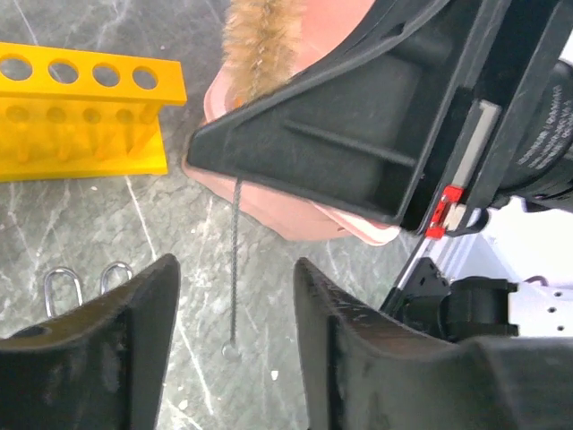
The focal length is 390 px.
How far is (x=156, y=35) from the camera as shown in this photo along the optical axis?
17.26 inches

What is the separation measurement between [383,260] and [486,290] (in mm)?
144

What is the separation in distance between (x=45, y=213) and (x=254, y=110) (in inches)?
11.50

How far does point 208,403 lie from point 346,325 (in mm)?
347

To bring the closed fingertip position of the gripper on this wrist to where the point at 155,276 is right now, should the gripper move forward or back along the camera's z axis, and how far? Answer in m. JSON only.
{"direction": "back", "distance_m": 0.036}

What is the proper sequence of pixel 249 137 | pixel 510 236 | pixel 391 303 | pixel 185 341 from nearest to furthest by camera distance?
1. pixel 249 137
2. pixel 185 341
3. pixel 391 303
4. pixel 510 236

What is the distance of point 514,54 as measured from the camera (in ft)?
0.42

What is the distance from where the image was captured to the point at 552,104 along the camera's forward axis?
14.8 centimetres

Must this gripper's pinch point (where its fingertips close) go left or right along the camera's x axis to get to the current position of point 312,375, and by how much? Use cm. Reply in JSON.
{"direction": "right", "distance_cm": 2.6}

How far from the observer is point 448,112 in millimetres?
134

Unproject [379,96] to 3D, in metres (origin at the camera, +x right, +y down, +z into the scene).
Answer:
(0.032, -0.041, 0.137)

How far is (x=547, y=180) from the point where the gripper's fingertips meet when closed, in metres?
0.13

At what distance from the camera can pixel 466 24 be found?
128 mm

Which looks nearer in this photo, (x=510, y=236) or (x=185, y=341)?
(x=185, y=341)

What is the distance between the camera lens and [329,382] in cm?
8.0

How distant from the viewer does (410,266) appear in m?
0.59

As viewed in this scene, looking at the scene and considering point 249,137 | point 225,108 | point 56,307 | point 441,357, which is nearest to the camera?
point 441,357

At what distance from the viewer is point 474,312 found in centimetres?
44.9

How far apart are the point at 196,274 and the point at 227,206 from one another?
8.7 cm

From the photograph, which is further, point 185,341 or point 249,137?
point 185,341

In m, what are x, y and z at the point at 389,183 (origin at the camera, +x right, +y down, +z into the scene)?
(0.037, -0.012, 0.144)

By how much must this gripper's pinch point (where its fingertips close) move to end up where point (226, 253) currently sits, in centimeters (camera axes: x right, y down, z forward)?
(-4.7, 2.5, 27.7)

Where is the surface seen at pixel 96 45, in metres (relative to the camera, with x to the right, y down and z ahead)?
(-0.203, -0.181, 0.394)

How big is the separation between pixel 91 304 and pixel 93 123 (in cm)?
31.0

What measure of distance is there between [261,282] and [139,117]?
221 millimetres

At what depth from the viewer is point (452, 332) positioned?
0.47m
